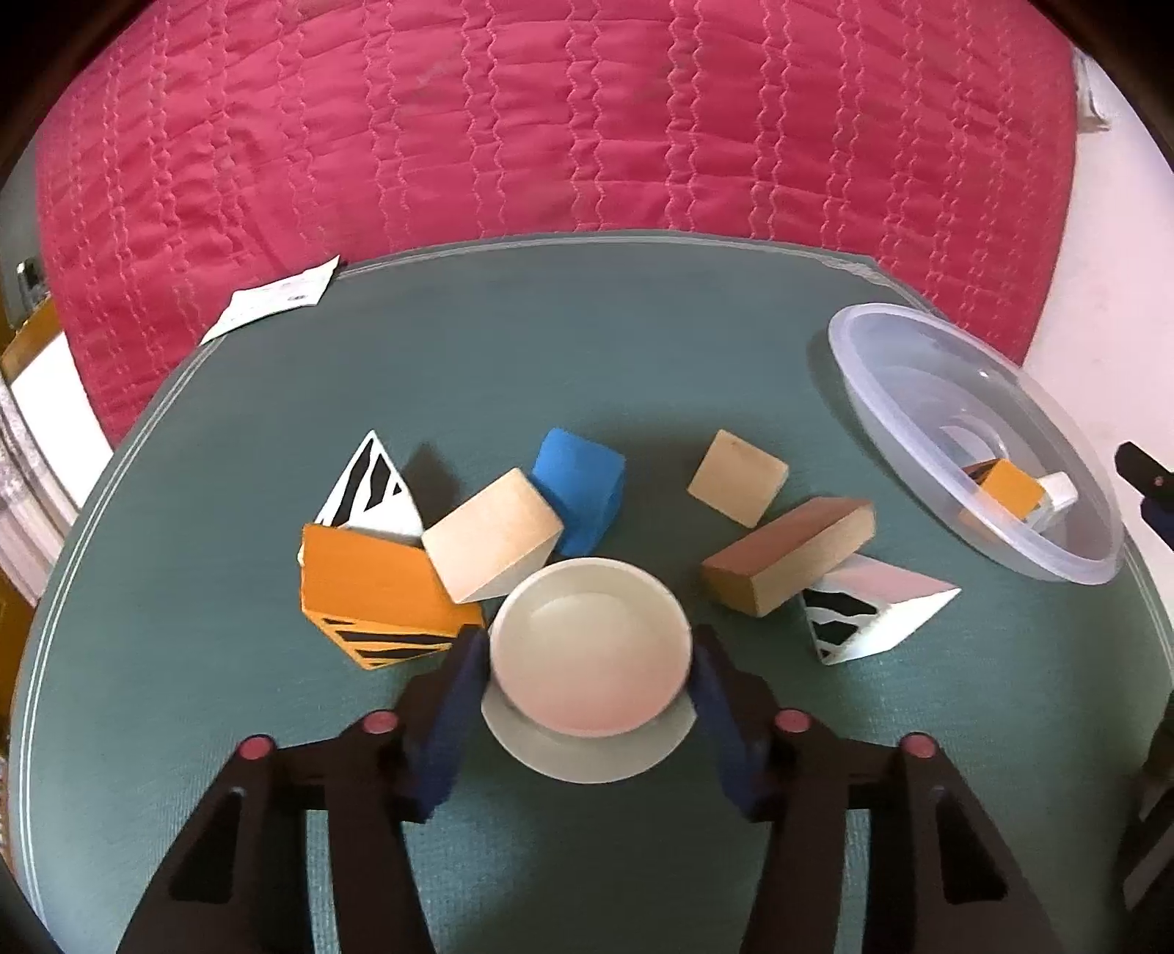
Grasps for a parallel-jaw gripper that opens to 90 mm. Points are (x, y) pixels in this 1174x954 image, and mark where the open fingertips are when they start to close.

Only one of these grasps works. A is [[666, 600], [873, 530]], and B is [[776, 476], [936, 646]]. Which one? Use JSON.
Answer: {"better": "A", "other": "blocked"}

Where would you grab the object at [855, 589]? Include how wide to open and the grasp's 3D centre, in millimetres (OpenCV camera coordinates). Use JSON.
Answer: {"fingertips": [[740, 500], [912, 692]], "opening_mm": 90, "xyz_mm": [77, 25, 130]}

